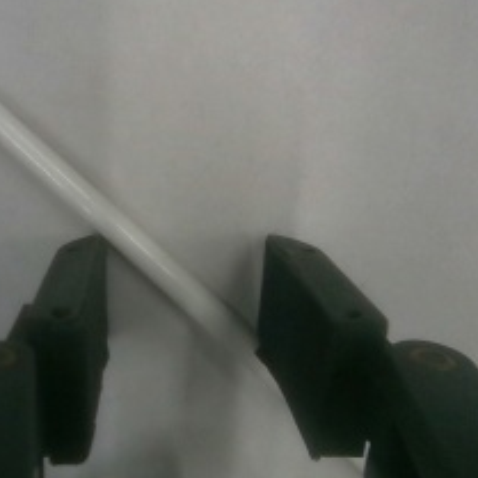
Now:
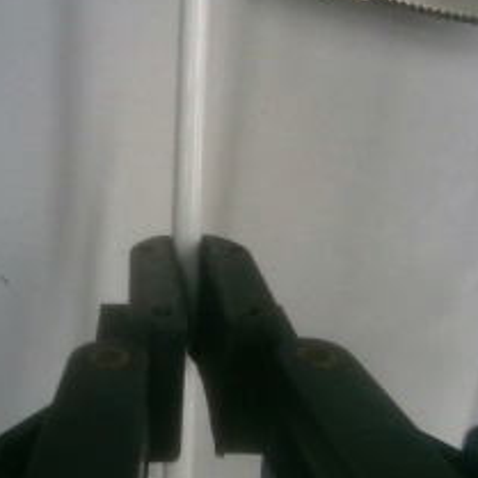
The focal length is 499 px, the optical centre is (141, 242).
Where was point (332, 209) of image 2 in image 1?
[427, 69]
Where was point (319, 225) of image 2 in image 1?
[404, 100]
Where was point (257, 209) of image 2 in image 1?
[292, 84]
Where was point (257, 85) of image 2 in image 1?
out of view
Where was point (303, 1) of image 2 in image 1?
out of view
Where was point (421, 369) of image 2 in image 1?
out of view
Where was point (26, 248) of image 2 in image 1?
out of view
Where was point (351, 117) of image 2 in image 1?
out of view
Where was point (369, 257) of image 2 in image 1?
out of view
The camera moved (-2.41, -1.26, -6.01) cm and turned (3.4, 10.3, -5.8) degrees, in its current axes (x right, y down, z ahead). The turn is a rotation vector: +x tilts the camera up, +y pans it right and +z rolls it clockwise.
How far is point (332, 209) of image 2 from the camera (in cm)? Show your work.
In image 1: (427, 69)
Lens distortion: small
Corrected for the turn = (427, 69) rotated by (-3.4, -10.3, 5.8) degrees = (327, 137)
Parallax in y = 137 - 209 = -72 px
Pixels from centre = 137 - 242 = -105 px
Depth = (focal length * move down - pixels from centre * move ahead) / parallax = (499 * (-1.26) - (-105) * (-6.01)) / (-72) = (-628.74 - 631.05) / (-72) = -1259.79 / (-72) = 17.5 cm
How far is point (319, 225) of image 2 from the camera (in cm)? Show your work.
In image 1: (404, 100)
Lens distortion: small
Corrected for the turn = (404, 100) rotated by (-3.4, -10.3, 5.8) degrees = (306, 161)
Parallax in y = 161 - 225 = -64 px
Pixels from centre = 161 - 242 = -81 px
Depth = (focal length * move down - pixels from centre * move ahead) / parallax = (499 * (-1.26) - (-81) * (-6.01)) / (-64) = (-628.74 - 486.81) / (-64) = -1115.55 / (-64) = 17.4 cm
